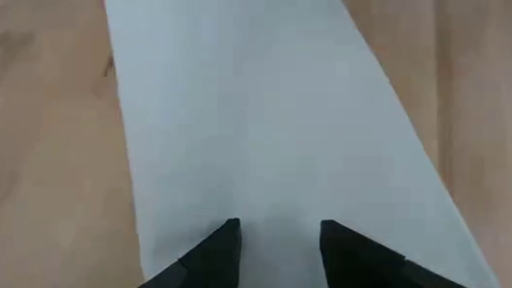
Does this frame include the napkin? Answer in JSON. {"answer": true}
